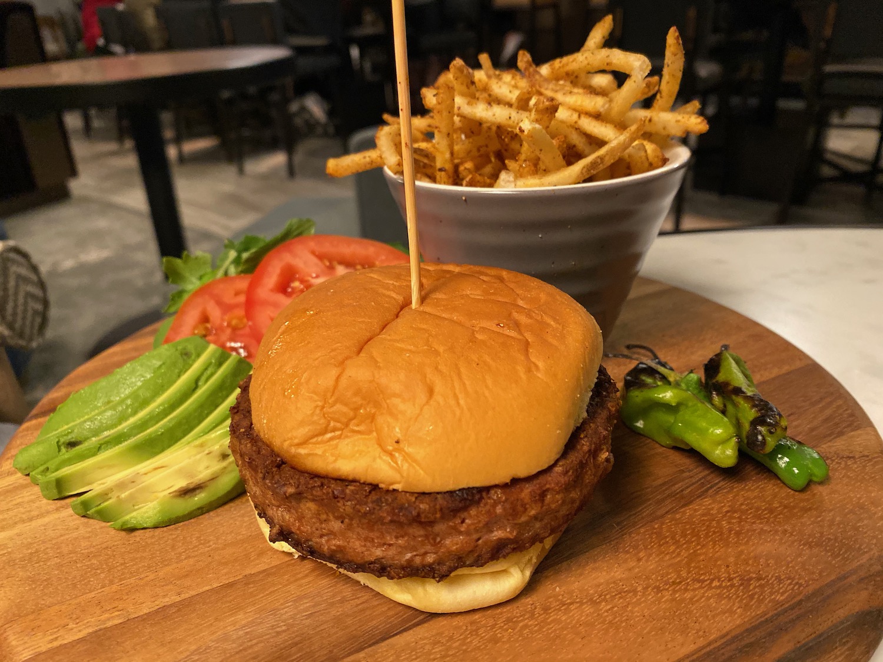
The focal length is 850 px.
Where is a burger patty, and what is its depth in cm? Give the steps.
Location: (418, 515)
Opposite edges: (259, 515), (590, 493)
Size in the image = sqrt((590 - 259)**2 + (515 - 493)**2) = 332 px
Actual size ~ 9.6 cm
Depth = focal length * actual size / size in the image = 850 * 9.6 / 332 = 24.6 cm
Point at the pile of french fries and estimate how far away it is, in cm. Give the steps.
Location: (540, 119)
Opposite edges: (328, 159), (697, 103)
Size in the image = sqrt((697 - 328)**2 + (159 - 103)**2) = 373 px
Actual size ~ 14.5 cm
Depth = focal length * actual size / size in the image = 850 * 14.5 / 373 = 33.0 cm
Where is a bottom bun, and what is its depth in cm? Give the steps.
Location: (455, 584)
Opposite edges: (264, 536), (526, 582)
Size in the image = sqrt((526 - 264)**2 + (582 - 536)**2) = 266 px
Actual size ~ 7.9 cm
Depth = focal length * actual size / size in the image = 850 * 7.9 / 266 = 25.2 cm
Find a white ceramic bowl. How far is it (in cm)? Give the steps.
Location: (553, 229)
Opposite edges: (402, 213), (656, 231)
Size in the image = sqrt((656 - 402)**2 + (231 - 213)**2) = 255 px
Actual size ~ 10.0 cm
Depth = focal length * actual size / size in the image = 850 * 10.0 / 255 = 33.3 cm
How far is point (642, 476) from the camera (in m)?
0.305
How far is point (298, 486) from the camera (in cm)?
24.8
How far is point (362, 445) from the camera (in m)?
0.245
